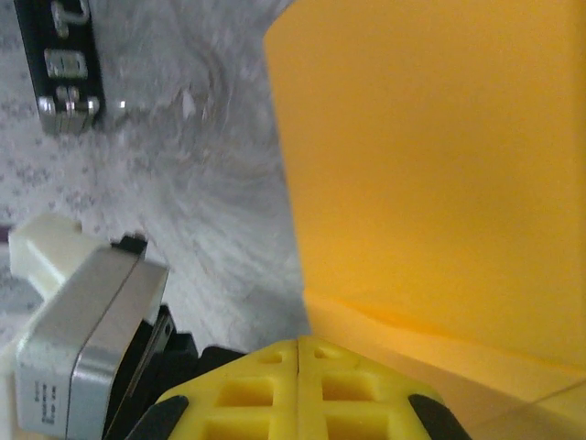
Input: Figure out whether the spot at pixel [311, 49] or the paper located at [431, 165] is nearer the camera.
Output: paper located at [431, 165]
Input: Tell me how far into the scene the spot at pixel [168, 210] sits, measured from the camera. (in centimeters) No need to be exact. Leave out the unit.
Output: 31
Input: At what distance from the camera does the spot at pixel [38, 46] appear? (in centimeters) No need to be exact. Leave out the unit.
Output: 40
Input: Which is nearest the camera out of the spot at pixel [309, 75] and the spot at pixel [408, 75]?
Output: spot at pixel [408, 75]
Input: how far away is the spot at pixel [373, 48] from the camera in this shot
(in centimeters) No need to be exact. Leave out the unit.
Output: 10
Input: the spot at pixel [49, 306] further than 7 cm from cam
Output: yes
